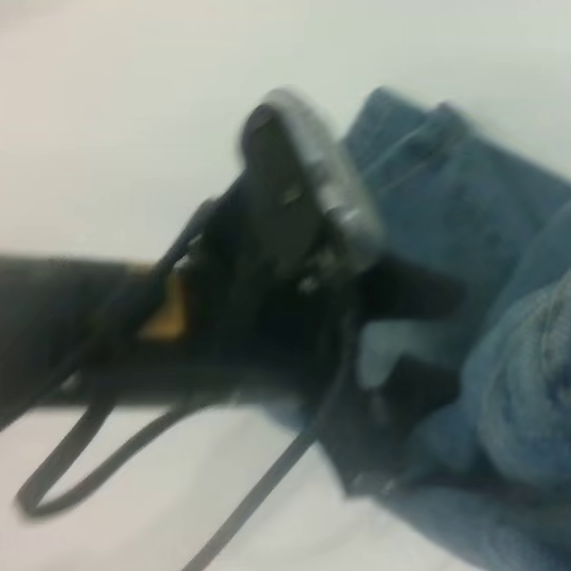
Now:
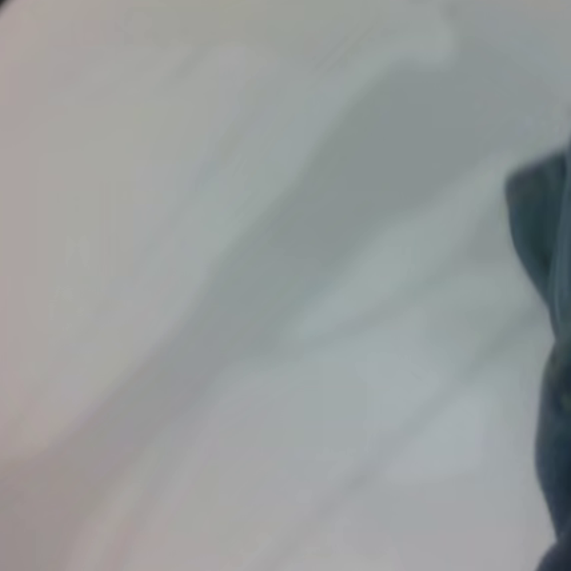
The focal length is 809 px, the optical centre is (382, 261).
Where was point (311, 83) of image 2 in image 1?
[97, 235]
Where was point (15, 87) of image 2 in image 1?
out of view
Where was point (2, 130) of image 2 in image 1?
out of view
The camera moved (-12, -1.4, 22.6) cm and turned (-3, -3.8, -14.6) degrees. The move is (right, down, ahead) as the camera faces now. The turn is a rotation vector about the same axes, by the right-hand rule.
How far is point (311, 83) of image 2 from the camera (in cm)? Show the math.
Match in image 1: (97, 235)
Lens distortion: small
Without the rotation = (97, 235) rotated by (3, 3.8, 14.6) degrees = (175, 131)
Disparity in x = 175 - 311 = -136 px
Pixels from centre = 175 - 382 = -207 px
Depth = (focal length × move right - pixels from centre × move ahead) / disparity = (809 × (-12) - (-207) × 22.6) / (-136) = (-9708 - (-4678.2)) / (-136) = -5029.8 / (-136) = 37.0 cm
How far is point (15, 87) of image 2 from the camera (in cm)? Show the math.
Match in image 1: out of view, so can't triangulate
Estimated depth ≈ 50.8 cm
